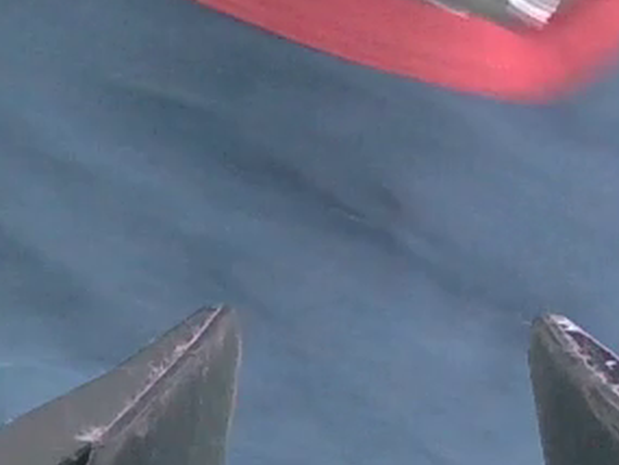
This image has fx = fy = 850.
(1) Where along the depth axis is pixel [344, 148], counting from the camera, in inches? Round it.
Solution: 8in
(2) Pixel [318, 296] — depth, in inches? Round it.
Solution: 9in
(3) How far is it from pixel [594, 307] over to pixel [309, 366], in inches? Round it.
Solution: 3in
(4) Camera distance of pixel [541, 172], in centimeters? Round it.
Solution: 22cm
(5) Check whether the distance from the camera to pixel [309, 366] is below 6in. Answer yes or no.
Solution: no
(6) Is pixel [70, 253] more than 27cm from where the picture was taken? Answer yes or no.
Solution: no
